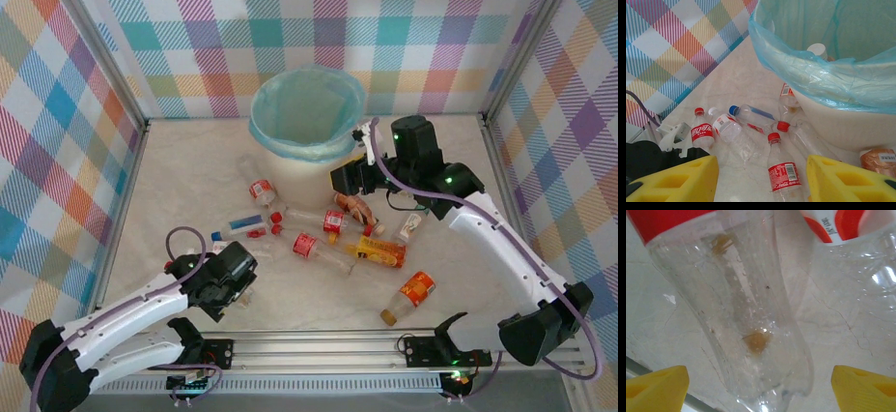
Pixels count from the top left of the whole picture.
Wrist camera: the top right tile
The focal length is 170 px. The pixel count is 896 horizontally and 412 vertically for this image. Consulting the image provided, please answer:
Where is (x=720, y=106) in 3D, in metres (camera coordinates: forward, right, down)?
(0.585, -0.136, 0.019)

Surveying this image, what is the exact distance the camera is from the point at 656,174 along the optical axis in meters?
0.07

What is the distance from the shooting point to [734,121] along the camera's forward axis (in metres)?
0.46

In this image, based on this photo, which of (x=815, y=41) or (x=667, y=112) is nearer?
(x=815, y=41)

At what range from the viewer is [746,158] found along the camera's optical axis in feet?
1.33

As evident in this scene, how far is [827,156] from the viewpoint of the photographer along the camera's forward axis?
0.33 metres

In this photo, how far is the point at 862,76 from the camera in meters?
0.12

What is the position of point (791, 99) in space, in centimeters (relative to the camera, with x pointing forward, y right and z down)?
(42.3, 8.4, -0.5)

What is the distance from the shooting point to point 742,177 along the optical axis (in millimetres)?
424

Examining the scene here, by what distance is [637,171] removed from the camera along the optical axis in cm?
23.9

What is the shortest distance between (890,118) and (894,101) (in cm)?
5.5

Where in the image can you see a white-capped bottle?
(818,49)

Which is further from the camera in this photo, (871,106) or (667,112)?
(667,112)

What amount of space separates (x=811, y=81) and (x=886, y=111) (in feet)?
0.23

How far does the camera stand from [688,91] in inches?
30.08

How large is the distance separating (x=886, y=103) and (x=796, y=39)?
22.0 cm

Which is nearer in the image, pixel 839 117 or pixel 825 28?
pixel 839 117

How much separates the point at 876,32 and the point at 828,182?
371 millimetres
